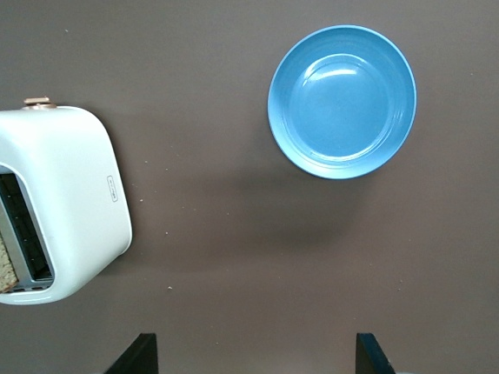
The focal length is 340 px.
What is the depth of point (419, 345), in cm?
60.2
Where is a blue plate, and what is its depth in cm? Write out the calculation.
Position in the image: (342, 89)
Edge pixels: (342, 25), (342, 178)
Span in the image = 178 − 25 = 153 px
True span ≈ 19.8 cm
Depth = focal length × true span ÷ span in the image = 340 × 19.8 ÷ 153 = 44.0 cm
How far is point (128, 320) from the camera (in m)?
0.601
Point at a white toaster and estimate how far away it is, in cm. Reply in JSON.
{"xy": [64, 225], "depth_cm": 37.9}
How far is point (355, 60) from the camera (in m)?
0.449
